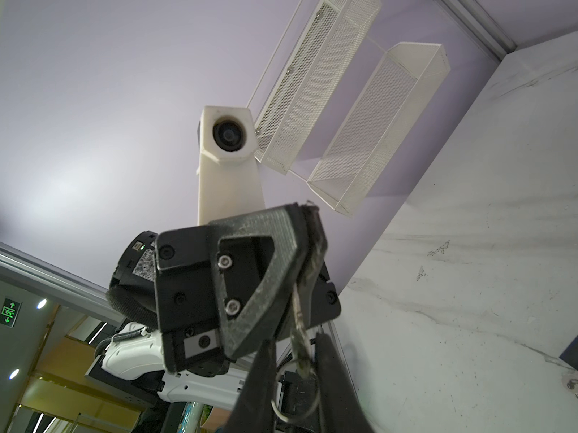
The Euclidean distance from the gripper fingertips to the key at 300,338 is 1.1 cm.
